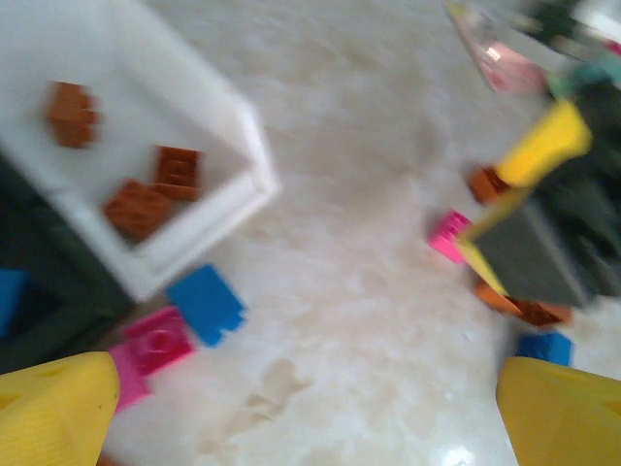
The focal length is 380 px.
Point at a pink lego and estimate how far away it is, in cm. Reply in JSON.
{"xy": [453, 223], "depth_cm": 31.4}
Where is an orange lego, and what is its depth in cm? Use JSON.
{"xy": [72, 116], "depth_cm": 24.7}
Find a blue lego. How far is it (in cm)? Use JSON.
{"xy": [210, 308], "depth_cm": 22.7}
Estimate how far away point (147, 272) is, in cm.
21.6
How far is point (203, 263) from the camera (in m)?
0.268
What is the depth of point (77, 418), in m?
0.079
